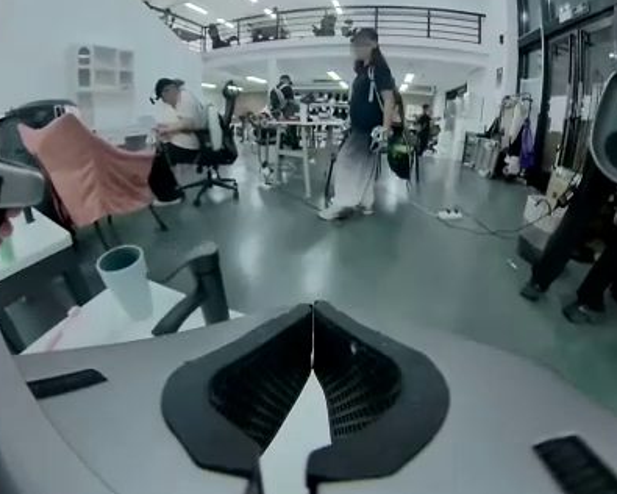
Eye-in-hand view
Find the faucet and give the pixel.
Faucet not visible.
